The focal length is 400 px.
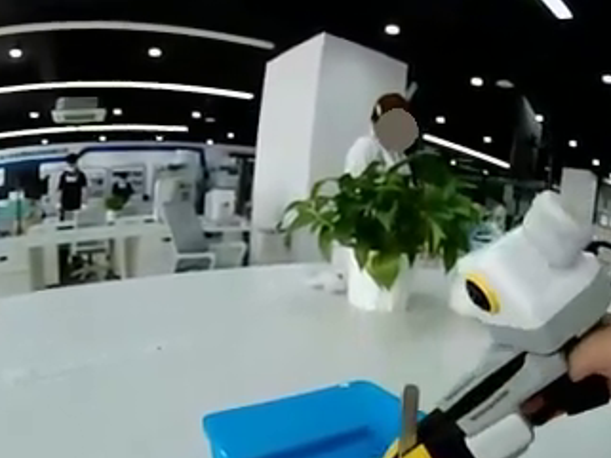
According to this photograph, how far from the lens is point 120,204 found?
4858mm

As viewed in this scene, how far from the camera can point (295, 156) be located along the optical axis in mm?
3398

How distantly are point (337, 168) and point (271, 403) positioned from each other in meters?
3.129

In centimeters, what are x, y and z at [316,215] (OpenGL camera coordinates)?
(2.3, 2.7, -81.9)

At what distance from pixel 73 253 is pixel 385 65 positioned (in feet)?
12.256

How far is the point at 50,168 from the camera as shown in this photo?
4812mm

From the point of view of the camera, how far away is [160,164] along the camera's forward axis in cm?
543.8

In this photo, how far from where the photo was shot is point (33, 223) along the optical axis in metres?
4.429

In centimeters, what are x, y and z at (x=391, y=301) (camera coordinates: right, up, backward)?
(17.8, -14.9, -81.2)

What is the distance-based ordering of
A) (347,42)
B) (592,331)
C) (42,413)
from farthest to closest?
(347,42)
(42,413)
(592,331)

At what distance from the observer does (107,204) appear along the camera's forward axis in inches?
186.51

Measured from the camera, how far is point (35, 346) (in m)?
0.541

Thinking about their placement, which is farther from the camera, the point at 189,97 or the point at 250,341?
the point at 189,97

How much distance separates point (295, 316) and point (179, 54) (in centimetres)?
422.8

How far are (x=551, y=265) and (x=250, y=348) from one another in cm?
48.2

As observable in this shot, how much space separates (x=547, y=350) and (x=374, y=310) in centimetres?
66.3

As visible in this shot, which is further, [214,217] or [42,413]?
[214,217]

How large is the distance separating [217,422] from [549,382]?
0.243m

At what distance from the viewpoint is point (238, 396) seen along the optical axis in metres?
0.430

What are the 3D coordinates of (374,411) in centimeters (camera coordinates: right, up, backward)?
(6.3, -17.1, -34.6)

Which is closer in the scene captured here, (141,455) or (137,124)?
(141,455)

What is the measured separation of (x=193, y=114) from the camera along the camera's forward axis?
545.5 cm

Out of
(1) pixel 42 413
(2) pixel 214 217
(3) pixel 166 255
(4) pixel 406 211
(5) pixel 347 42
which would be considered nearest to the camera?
(1) pixel 42 413
